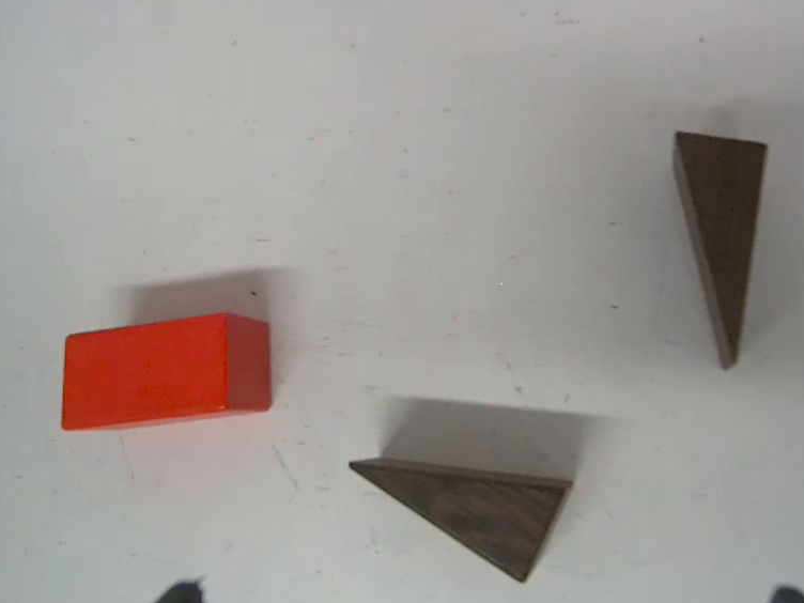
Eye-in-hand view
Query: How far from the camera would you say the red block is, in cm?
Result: 23.0cm
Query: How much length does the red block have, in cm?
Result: 6.7cm
